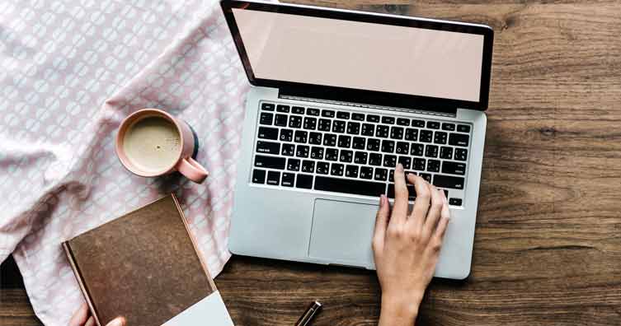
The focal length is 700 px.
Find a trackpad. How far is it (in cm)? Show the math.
Location: (342, 232)
Opposite edges: (316, 200), (372, 267)
Apparent size = sqrt((372 - 316)^2 + (267 - 200)^2) = 87 px
True size: about 11.3 cm
Depth = focal length * true size / apparent size = 700 * 11.3 / 87 = 90.9 cm
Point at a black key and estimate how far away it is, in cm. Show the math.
Location: (350, 186)
Opposite edges: (315, 183), (385, 189)
Apparent size = sqrt((385 - 315)^2 + (189 - 183)^2) = 70 px
True size: about 9.0 cm
Depth = focal length * true size / apparent size = 700 * 9.0 / 70 = 90.0 cm
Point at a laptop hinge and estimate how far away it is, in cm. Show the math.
Location: (372, 106)
Opposite edges: (278, 96), (456, 114)
Apparent size = sqrt((456 - 278)^2 + (114 - 96)^2) = 179 px
True size: about 22.7 cm
Depth = focal length * true size / apparent size = 700 * 22.7 / 179 = 88.8 cm
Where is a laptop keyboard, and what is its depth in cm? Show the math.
Location: (357, 151)
Opposite edges: (256, 145), (466, 158)
Apparent size = sqrt((466 - 256)^2 + (158 - 145)^2) = 210 px
True size: about 26.7 cm
Depth = focal length * true size / apparent size = 700 * 26.7 / 210 = 89.0 cm
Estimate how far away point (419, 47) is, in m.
0.795
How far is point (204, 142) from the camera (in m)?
0.938
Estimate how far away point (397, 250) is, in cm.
88.8
